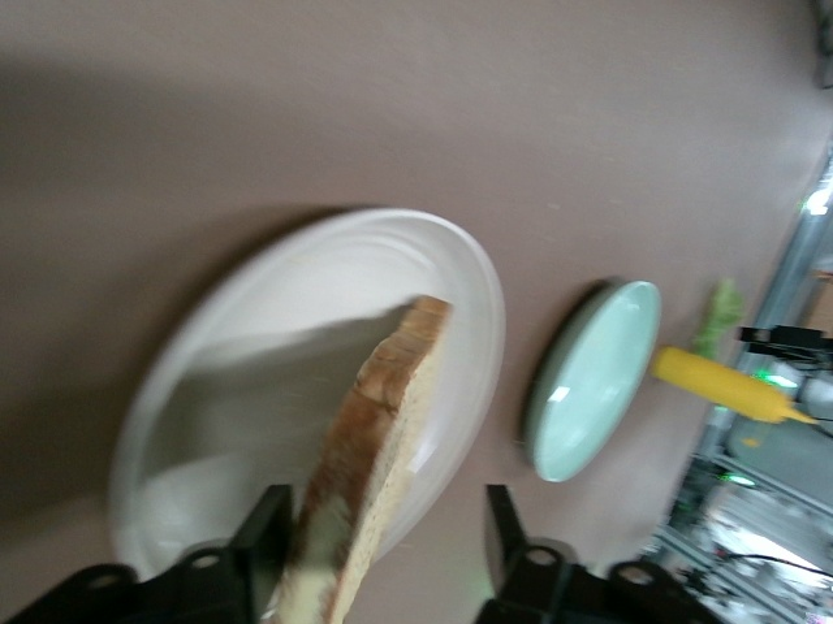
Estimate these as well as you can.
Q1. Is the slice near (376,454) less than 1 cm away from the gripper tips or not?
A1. no

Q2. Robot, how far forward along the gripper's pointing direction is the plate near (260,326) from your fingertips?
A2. 39 mm

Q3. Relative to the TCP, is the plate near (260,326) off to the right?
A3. no

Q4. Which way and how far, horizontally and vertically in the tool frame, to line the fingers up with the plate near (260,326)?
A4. left by 52 mm; up by 55 mm

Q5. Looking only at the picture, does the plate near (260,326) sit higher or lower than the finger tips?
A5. higher

